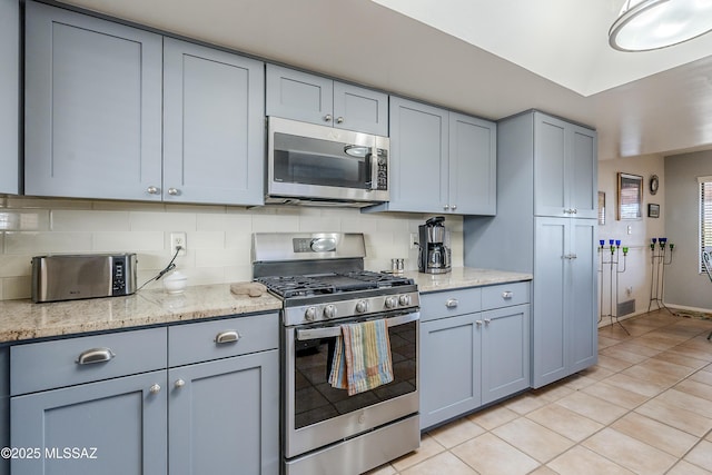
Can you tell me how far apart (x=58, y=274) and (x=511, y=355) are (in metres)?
2.62

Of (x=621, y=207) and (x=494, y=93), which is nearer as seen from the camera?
(x=494, y=93)

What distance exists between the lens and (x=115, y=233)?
1744 millimetres

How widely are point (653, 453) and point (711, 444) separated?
41cm

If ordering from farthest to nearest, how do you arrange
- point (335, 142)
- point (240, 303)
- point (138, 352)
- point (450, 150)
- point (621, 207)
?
point (621, 207)
point (450, 150)
point (335, 142)
point (240, 303)
point (138, 352)

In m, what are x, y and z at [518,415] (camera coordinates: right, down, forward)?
(1.09, 1.19, 2.31)

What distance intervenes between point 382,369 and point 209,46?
1.79 metres

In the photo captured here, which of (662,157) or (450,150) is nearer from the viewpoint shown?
(450,150)

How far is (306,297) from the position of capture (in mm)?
1556

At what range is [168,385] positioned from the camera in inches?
51.6

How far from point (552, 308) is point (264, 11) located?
268 centimetres

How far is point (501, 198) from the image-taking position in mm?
2760

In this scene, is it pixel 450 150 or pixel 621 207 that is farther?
pixel 621 207

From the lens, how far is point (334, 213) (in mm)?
2375

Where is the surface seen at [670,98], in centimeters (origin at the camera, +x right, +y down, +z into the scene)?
(214, -95, 236)

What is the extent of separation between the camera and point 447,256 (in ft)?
8.64

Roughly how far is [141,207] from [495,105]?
2336 millimetres

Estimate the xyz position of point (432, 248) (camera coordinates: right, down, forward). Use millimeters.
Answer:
(571, 83, 2598)

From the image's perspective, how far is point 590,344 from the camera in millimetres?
2955

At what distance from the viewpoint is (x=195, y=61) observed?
1653 mm

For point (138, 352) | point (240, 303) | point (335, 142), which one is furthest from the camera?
point (335, 142)

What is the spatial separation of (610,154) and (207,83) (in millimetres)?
4327

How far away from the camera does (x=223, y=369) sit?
141cm
